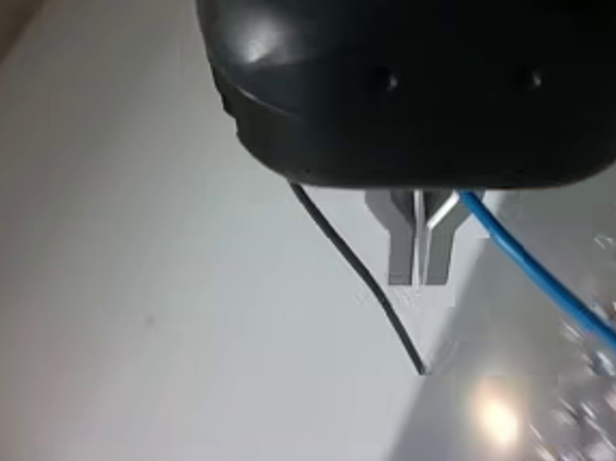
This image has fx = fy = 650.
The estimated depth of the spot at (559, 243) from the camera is 259 mm.
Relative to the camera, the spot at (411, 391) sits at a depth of 261 mm.
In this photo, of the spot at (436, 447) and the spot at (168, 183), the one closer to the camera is the spot at (436, 447).
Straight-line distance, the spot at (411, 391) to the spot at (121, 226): 221 mm.
